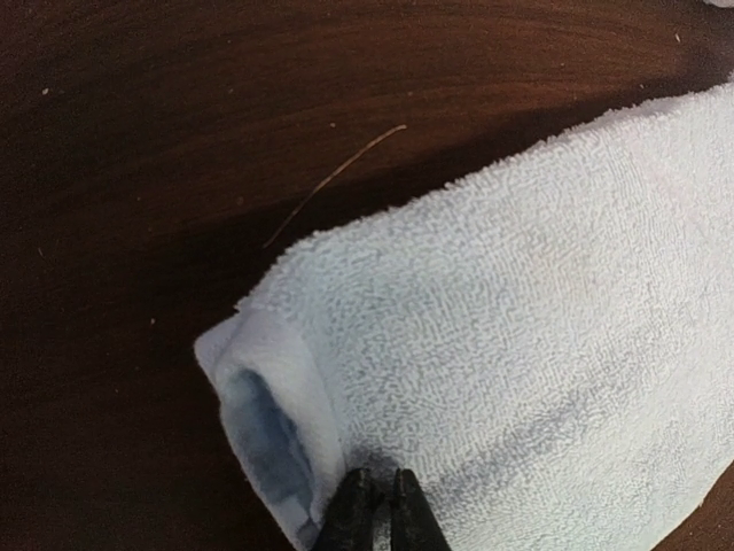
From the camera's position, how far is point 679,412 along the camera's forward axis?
0.110 metres

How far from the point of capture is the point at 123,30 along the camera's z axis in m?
0.092

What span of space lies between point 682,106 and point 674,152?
0.088 feet

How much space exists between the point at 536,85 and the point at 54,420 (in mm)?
196

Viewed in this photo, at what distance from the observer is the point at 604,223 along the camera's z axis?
4.01 inches

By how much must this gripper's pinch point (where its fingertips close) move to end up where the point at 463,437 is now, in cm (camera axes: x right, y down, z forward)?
(2.2, -1.4, 0.1)

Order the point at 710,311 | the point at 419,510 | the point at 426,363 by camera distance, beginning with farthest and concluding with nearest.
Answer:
the point at 710,311
the point at 426,363
the point at 419,510

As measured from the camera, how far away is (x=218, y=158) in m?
0.098

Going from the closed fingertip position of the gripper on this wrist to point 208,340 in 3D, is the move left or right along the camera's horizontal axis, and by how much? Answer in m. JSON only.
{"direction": "left", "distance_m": 0.041}

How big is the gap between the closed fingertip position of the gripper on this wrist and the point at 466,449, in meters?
0.025

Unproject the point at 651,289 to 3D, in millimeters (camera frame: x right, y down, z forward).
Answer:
(93, 1, 108)

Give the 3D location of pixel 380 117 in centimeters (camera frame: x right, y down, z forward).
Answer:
(0.1, -5.0, 10.8)

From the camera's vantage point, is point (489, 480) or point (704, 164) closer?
point (489, 480)

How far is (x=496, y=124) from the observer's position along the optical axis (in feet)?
0.379

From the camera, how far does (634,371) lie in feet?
0.343

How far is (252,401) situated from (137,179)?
71mm

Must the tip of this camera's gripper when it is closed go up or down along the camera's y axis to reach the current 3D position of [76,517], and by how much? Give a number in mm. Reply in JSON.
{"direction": "down", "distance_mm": 20}

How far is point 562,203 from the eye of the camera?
0.321ft

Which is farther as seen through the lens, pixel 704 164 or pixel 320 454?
pixel 704 164

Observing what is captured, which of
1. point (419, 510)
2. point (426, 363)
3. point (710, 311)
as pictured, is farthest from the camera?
point (710, 311)

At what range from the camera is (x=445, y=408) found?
0.093 m

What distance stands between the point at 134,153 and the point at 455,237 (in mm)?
93

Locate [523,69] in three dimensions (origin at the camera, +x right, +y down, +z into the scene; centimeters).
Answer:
(5.4, -8.0, 12.0)

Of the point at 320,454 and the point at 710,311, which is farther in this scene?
the point at 710,311

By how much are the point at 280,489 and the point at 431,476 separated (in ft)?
0.128

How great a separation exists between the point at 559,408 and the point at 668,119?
11.2cm

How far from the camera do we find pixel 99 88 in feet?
0.296
